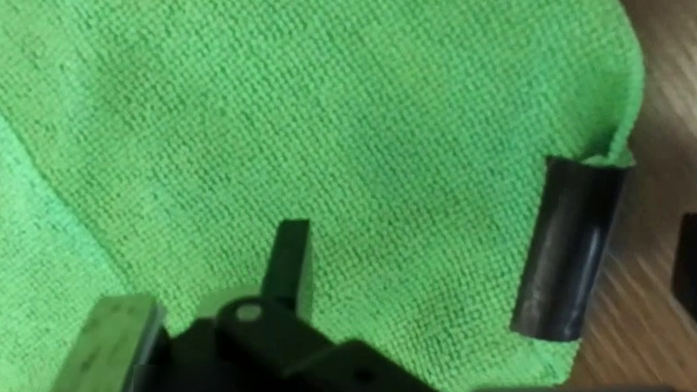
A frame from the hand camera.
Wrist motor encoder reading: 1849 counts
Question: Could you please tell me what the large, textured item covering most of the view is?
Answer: A green cloth

Question: Checking: how far is the point at (230, 30) from my camera right now?
Answer: 6.8 inches

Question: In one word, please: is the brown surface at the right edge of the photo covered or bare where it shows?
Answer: Bare

Question: Quick one: depth of the black sleeve @ (572, 248)?
Answer: 6.3 inches

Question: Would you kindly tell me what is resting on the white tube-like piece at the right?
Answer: The tube-like piece is black, not white

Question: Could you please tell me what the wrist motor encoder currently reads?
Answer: The wrist motor encoder reads 1849 counts.

Question: Is the cloth @ (256, 67) less than 4 inches away from where the picture was taken?
Answer: No

Question: The cloth @ (256, 67) from the black sleeve @ (572, 248), distance?
Answer: 3.6 inches

